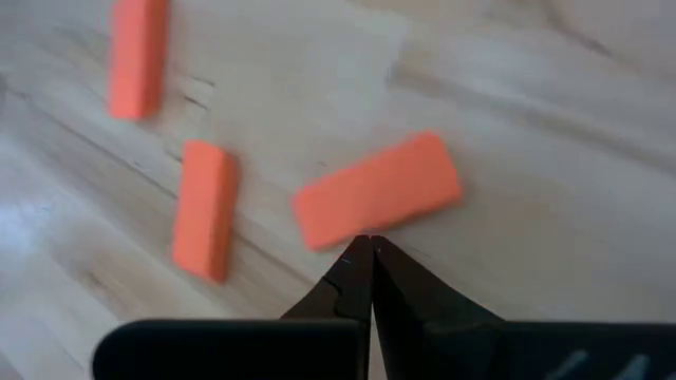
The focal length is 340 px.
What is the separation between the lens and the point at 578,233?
92 millimetres

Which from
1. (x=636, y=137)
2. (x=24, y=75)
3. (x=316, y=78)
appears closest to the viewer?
(x=636, y=137)

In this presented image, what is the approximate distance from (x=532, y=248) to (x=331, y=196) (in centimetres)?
6.3

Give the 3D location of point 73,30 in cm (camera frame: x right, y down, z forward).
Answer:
(-14.1, -8.6, 18.1)

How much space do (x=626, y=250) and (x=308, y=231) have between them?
0.301 ft

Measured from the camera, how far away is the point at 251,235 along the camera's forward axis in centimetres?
13.8

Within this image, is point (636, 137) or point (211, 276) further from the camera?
point (211, 276)

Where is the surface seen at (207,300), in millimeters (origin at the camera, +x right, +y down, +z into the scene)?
(-57, 48, 149)

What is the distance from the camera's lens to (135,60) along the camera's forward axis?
0.485 feet

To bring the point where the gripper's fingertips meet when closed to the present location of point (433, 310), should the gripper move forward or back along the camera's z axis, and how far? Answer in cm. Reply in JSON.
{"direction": "back", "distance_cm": 4.8}

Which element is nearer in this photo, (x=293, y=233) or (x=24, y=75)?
(x=293, y=233)

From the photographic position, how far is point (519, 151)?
98 mm

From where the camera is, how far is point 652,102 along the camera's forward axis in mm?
85

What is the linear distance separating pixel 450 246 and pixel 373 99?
54 millimetres

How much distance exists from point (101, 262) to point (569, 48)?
0.22m

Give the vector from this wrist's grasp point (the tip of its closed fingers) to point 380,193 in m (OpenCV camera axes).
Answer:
(0.003, -0.018, 0.001)

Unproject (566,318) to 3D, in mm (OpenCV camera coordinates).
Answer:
(63, 35, 94)

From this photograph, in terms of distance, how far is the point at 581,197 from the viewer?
92 mm

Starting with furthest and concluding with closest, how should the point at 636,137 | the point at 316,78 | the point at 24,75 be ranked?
the point at 24,75 > the point at 316,78 > the point at 636,137

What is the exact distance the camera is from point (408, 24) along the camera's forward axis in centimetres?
10.9

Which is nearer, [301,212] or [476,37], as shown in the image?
[476,37]

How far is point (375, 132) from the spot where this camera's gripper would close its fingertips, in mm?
39

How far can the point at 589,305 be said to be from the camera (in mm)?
92

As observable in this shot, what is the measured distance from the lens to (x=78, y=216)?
0.19 metres

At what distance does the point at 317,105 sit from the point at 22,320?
9.51 inches

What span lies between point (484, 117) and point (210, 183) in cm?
10.0

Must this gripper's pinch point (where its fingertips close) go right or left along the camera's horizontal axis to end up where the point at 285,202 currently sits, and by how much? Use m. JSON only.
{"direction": "left", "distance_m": 0.030}
